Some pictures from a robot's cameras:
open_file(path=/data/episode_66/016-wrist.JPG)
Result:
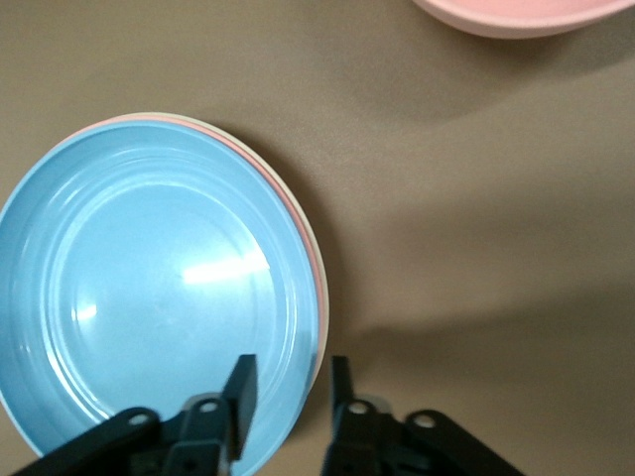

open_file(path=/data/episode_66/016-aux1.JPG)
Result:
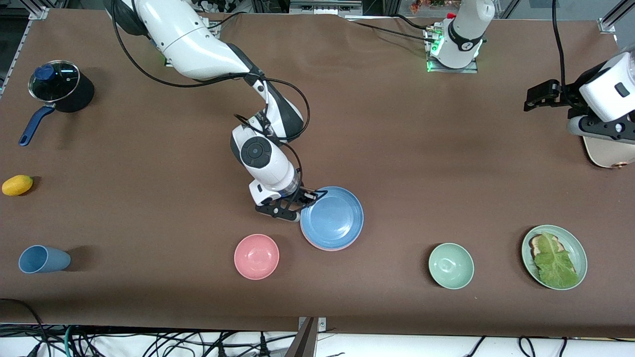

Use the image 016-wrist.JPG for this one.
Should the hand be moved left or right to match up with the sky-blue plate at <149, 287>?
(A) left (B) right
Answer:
A
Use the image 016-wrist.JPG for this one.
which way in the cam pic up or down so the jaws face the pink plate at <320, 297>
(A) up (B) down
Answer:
A
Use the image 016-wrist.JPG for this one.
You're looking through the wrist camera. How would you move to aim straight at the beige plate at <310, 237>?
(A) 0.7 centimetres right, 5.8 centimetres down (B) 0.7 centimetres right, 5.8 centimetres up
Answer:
B
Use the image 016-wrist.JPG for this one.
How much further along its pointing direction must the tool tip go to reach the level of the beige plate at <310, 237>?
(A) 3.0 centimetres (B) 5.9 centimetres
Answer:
A
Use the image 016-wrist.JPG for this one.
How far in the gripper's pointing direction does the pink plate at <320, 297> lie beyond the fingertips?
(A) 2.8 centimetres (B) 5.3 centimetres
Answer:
A
